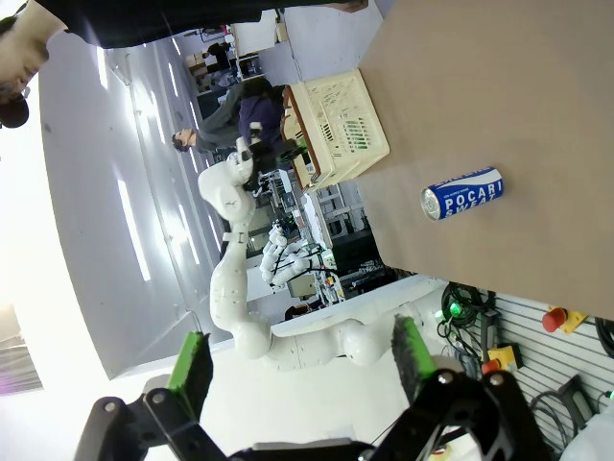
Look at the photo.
the blue can @ <464, 194> distance from lens: 0.47 meters
depth of the surface at <317, 112>: 0.84 meters
lens-to-surface at <145, 429> distance: 0.09 meters
lens-to-surface at <327, 293> distance: 3.59 meters
viewer distance to the surface at <362, 411>: 2.01 meters
